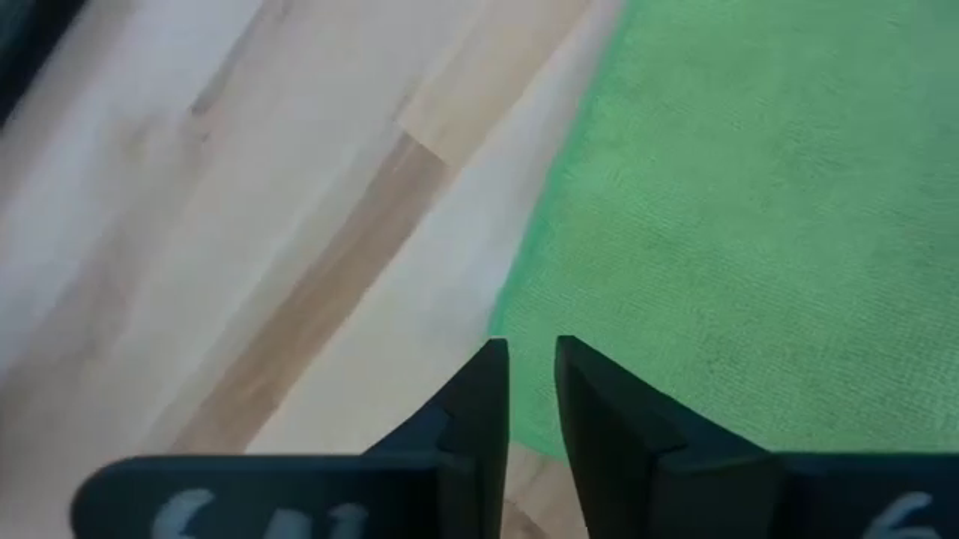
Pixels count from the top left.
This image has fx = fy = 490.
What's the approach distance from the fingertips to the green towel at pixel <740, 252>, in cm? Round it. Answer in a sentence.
Looking down the gripper's axis, the fingertips are behind the green towel at pixel <740, 252> by 6 centimetres.
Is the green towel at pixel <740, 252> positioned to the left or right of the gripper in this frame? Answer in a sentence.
Horizontally, the green towel at pixel <740, 252> is offset from the gripper to the right.
